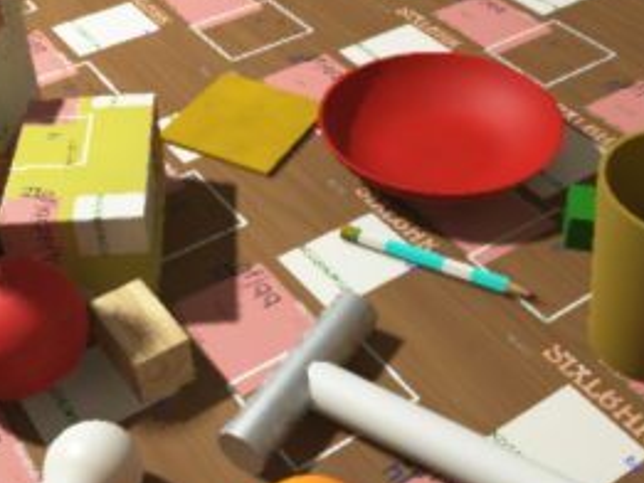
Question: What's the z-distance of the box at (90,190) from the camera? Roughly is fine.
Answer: 53 centimeters

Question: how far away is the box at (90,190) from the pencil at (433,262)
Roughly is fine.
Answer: 20 centimeters

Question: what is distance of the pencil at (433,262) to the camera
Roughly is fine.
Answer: 57 centimeters

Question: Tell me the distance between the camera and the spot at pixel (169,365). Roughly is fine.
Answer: 50 centimeters

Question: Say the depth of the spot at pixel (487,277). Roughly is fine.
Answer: 56 centimeters

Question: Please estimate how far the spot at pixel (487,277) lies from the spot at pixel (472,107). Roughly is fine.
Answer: 17 centimeters

